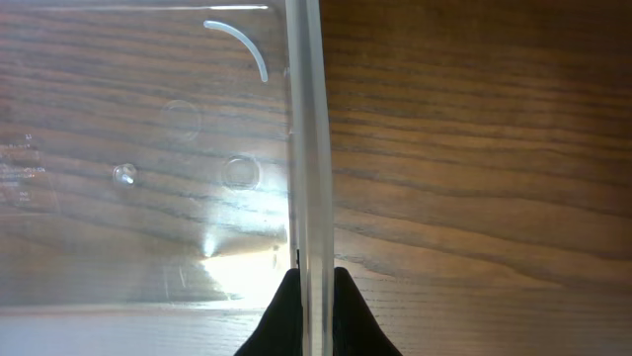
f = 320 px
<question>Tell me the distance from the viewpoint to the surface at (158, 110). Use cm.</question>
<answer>Roughly 16.0 cm</answer>
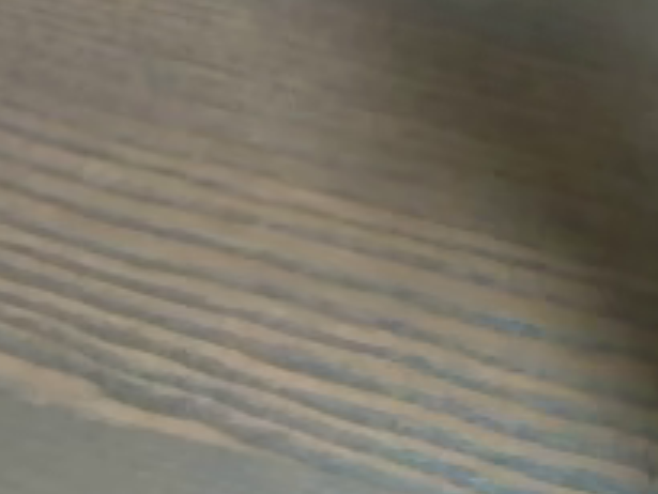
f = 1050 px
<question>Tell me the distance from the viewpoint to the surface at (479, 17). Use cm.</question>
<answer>Roughly 34.0 cm</answer>
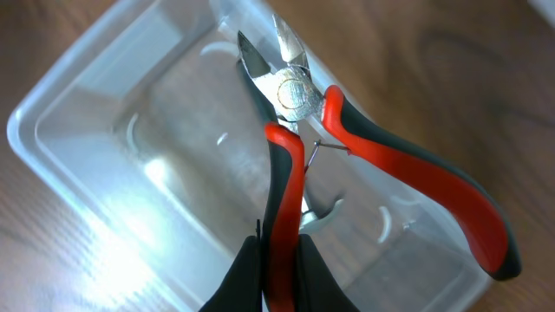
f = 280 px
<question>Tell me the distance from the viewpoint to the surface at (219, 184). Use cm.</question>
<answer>Roughly 28.8 cm</answer>
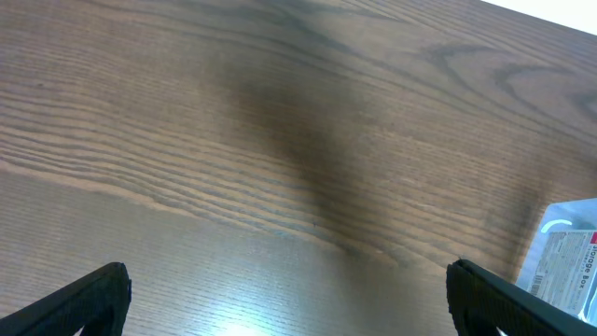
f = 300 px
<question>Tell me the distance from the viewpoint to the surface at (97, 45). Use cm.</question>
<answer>Roughly 32.6 cm</answer>
